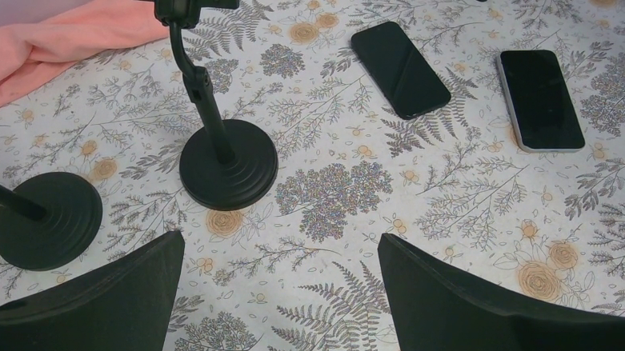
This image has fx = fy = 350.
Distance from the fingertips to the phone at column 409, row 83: 359 mm.
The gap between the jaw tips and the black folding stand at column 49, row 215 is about 333 mm.
